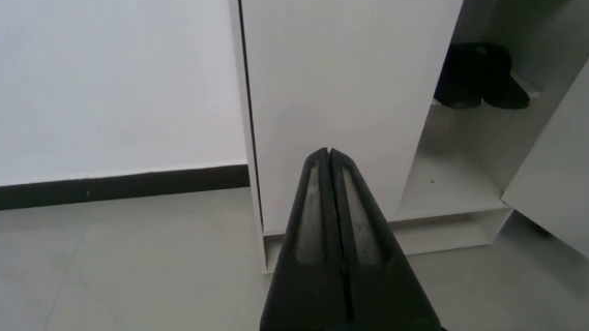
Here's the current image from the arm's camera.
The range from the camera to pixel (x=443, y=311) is 595 millimetres.
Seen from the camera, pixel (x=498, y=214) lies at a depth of 649 millimetres.
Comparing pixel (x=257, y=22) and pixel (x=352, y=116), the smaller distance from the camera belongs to pixel (x=257, y=22).
